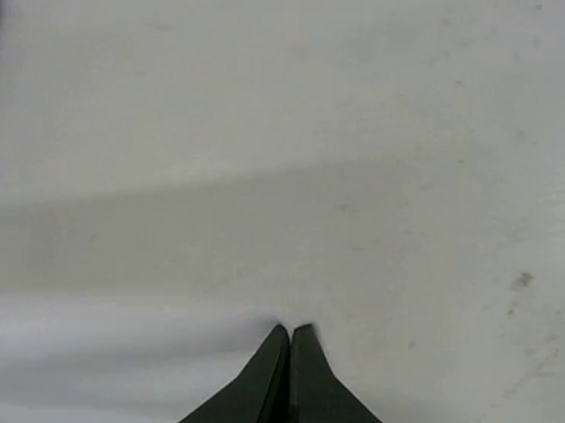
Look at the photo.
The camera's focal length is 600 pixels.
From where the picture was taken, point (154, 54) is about 0.50m away.
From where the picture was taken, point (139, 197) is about 0.47m away.
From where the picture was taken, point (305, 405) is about 0.09m away.
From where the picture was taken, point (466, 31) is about 0.35m away.
